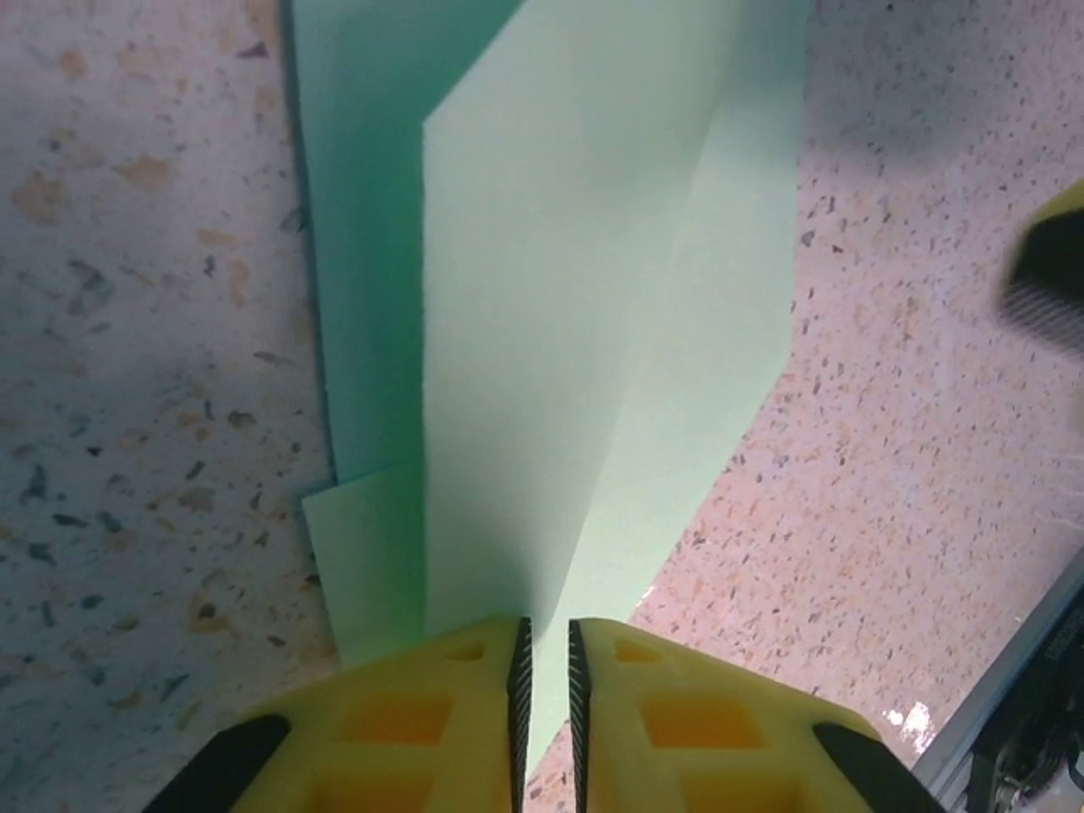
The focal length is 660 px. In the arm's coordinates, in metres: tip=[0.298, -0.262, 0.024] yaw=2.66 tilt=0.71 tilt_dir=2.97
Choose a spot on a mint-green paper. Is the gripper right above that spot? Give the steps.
Mint-green paper: at (597, 258)
Where the gripper would land: (518, 622)
Offset right in the picture ≈ 0.013 m
Offset up in the picture ≈ 0.053 m
Picture right, in the arm's axes = (cos(yaw), sin(yaw)) = (cos(2.66), sin(2.66)) = (-0.886, 0.463)
Picture up, in the arm's axes = (-sin(yaw), cos(yaw)) = (-0.463, -0.886)
Move = offset right × picture right + offset up × picture up = 0.013 × (-0.886, 0.463) + 0.053 × (-0.463, -0.886) = (-0.036, -0.041) m
New position = tip + move = (0.298, -0.262) + (-0.036, -0.041) = (0.262, -0.303) m
Distance to move = √((-0.036)² + (-0.041)²) = 0.055 m
Lined up (within 0.02 m)? 0.055 ≥ 0.02, so no
